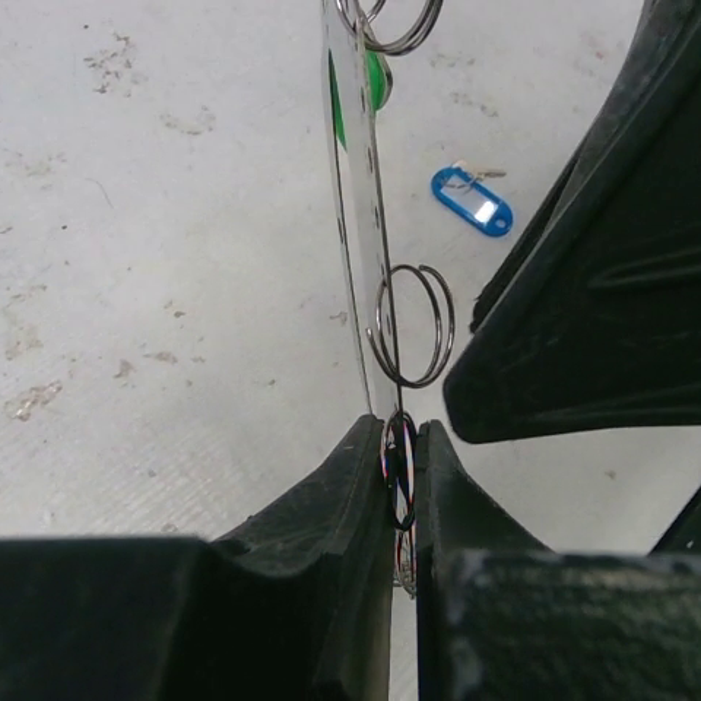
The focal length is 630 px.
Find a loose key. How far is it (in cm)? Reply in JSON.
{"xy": [470, 202], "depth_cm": 33.6}
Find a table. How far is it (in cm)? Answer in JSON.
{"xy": [29, 219], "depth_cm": 27.1}
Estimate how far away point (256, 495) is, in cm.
25.8
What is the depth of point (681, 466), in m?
0.318
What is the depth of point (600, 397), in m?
0.104
